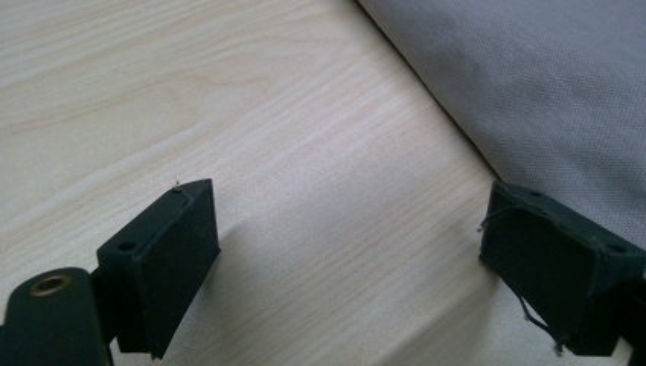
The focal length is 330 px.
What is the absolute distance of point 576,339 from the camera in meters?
0.063

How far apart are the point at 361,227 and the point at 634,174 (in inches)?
2.99

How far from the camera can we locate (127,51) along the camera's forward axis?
5.66 inches

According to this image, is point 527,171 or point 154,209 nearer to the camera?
point 154,209

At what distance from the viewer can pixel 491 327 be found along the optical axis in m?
0.094

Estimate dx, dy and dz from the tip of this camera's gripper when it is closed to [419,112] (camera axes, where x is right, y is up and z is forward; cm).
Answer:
(2.8, 3.5, 1.6)

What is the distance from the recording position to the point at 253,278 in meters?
0.100

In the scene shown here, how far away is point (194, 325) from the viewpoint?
3.69 inches

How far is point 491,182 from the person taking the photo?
0.116 metres

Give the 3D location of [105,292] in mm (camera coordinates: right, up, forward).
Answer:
(-41, -21, 62)

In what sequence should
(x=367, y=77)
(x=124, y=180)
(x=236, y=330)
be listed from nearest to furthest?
(x=236, y=330) < (x=124, y=180) < (x=367, y=77)

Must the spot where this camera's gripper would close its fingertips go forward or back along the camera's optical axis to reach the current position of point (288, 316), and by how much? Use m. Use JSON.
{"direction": "back", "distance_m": 0.018}

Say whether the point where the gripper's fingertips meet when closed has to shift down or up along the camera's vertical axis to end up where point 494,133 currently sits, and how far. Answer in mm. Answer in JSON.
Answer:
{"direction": "up", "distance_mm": 24}

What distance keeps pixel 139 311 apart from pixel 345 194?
69 millimetres

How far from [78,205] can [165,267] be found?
0.065m

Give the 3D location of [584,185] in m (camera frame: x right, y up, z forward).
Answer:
(0.075, -0.001, 0.094)

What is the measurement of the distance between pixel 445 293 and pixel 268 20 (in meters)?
0.136

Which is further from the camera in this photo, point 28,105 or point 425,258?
point 28,105

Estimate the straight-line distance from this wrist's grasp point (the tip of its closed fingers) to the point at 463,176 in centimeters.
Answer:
4.1

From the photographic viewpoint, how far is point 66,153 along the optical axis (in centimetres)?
11.9

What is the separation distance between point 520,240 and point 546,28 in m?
0.077

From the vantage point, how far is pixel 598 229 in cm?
6.5

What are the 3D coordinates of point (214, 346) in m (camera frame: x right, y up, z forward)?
(-0.030, -0.045, 0.091)

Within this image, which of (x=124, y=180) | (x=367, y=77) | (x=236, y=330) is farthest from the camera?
(x=367, y=77)

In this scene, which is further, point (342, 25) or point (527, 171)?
point (342, 25)

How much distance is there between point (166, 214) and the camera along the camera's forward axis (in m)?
0.074
